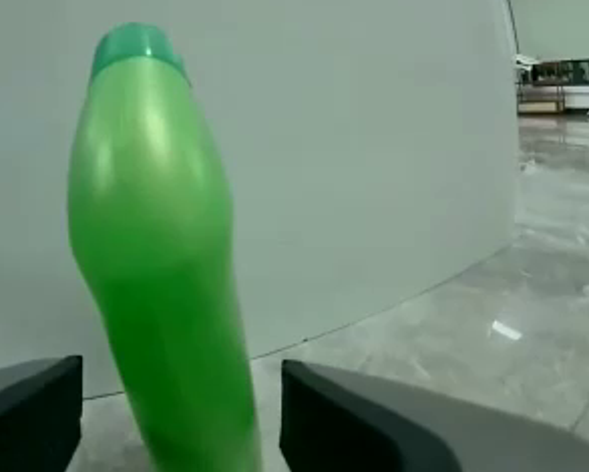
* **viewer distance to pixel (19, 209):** 14.1 cm
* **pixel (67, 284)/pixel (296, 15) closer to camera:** Pixel (67, 284)
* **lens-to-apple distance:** No apple in view
